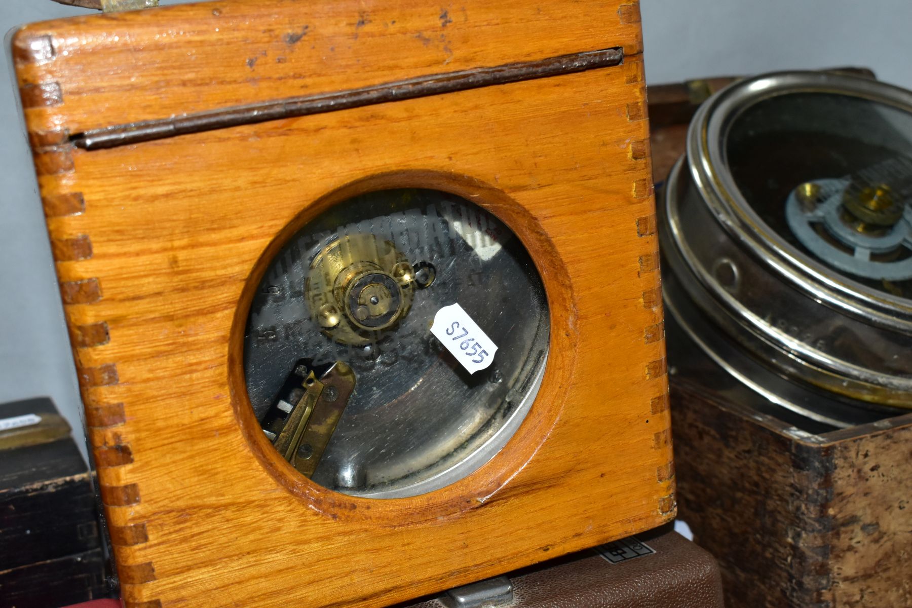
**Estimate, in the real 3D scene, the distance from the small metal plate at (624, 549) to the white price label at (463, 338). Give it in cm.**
~10.0 cm

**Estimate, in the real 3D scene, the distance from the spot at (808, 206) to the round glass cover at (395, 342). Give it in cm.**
~22.6 cm

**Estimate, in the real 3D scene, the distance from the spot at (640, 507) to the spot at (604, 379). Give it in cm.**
~4.9 cm

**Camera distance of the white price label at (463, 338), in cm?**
~45.8 cm

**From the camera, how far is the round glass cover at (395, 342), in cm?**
~45.8 cm

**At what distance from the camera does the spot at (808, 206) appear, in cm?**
~59.0 cm

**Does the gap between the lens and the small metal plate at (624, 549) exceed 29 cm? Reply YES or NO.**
YES

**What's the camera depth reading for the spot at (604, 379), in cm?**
~44.8 cm

